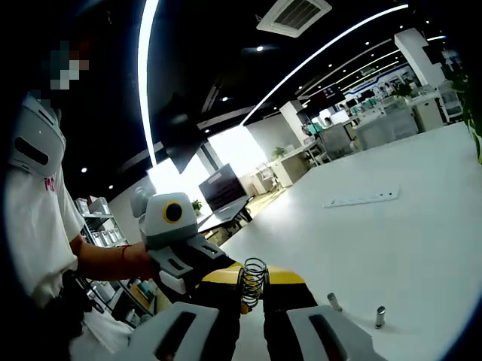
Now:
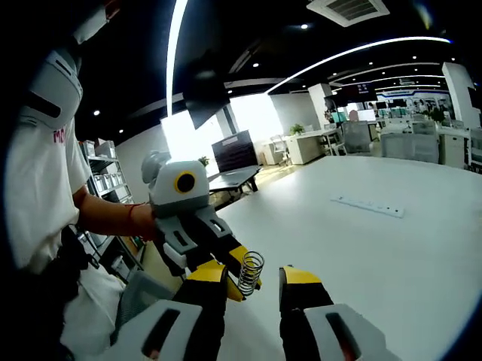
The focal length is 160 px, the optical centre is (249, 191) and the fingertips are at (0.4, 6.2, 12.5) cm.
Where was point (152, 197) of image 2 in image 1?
[143, 230]
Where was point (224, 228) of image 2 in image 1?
[217, 250]
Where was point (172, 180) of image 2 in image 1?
[160, 211]
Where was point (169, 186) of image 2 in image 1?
[158, 217]
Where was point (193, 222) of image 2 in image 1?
[186, 250]
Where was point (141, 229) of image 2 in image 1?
[136, 265]
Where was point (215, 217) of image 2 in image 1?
[206, 243]
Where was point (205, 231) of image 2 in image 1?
[199, 255]
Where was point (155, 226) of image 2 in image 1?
[149, 258]
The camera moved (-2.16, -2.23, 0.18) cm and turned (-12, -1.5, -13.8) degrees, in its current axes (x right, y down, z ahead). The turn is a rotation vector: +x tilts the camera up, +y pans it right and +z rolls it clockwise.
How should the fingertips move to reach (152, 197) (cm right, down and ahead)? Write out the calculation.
In image 1: (143, 230)
Lens distortion: too large to triangulate
Depth ≈ 15.7 cm
Right of the camera ≈ -11.0 cm
Down from the camera ≈ 0.6 cm
From the fingertips = (right, down, depth) - fingertips = (-11.0, 0.6, 15.7) - (0.4, 6.2, 12.5) = (-11.4, -5.6, 3.2) cm
Between the fingers? no
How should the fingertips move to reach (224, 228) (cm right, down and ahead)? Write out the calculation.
In image 1: (217, 250)
Lens distortion: too large to triangulate
Depth ≈ 17.9 cm
Right of the camera = (x - centre x) · depth / focal length = (224 - 249) · 17.9 / 160 = -2.8 cm
Down from the camera = (y - centre y) · depth / focal length = (228 - 191) · 17.9 / 160 = 4.1 cm
From the fingertips = (right, down, depth) - fingertips = (-2.8, 4.1, 17.9) - (0.4, 6.2, 12.5) = (-3.2, -2.1, 5.4) cm
Between the fingers? no
